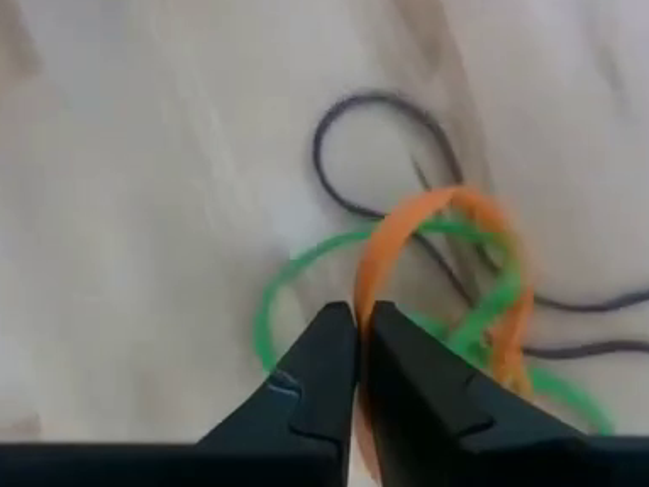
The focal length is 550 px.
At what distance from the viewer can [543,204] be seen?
148mm

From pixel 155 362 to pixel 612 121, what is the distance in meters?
0.143

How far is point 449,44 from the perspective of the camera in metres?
0.149

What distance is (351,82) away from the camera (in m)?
0.152

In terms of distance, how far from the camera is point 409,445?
76 mm

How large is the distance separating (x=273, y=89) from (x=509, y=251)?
78mm

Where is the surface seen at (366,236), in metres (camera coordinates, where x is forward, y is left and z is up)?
(0.153, -0.012, 0.002)

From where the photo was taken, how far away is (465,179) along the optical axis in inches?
5.88

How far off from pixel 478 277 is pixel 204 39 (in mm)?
102

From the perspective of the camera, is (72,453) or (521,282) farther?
(521,282)

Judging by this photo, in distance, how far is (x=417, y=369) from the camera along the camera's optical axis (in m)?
0.076

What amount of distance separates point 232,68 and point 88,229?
0.208ft

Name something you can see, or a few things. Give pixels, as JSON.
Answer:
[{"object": "green rubber band", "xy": [302, 297]}]

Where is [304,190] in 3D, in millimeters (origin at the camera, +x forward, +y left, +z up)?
(154, 6, 15)

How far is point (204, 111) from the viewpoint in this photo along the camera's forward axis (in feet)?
0.514

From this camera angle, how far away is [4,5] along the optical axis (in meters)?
0.162
